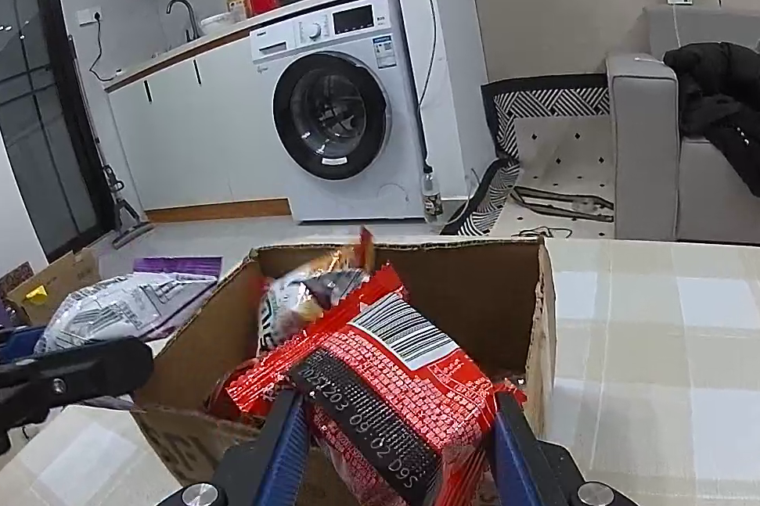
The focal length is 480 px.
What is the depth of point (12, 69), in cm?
189.3
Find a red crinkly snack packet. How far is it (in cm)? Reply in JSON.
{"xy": [401, 410], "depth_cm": 10.9}
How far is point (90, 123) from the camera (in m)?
2.404
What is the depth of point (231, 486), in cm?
7.9
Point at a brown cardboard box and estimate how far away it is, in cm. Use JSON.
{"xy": [70, 272], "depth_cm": 142.9}
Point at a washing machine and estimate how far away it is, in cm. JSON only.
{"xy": [336, 68], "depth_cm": 178.5}
